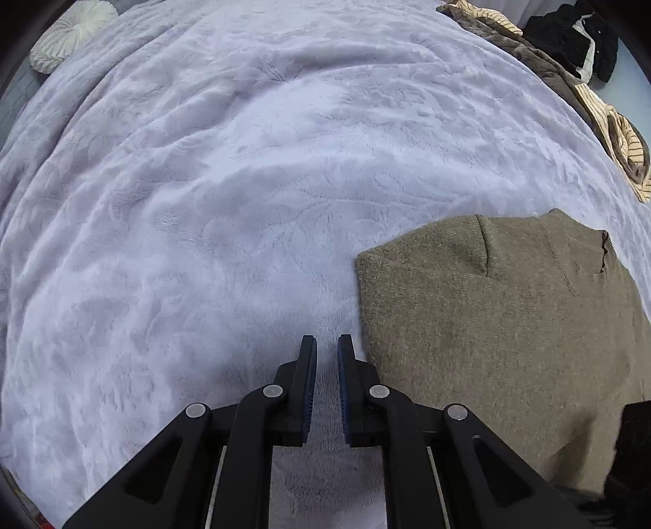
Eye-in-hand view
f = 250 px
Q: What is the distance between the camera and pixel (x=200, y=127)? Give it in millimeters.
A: ~182mm
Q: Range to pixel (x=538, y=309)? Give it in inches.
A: ~5.3in
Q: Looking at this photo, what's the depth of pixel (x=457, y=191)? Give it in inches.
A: ~6.3in
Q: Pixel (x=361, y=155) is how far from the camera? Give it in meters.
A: ~0.167m
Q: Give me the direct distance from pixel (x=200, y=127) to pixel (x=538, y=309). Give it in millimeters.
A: ~321mm
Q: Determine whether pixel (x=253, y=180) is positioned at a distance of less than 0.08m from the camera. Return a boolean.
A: false
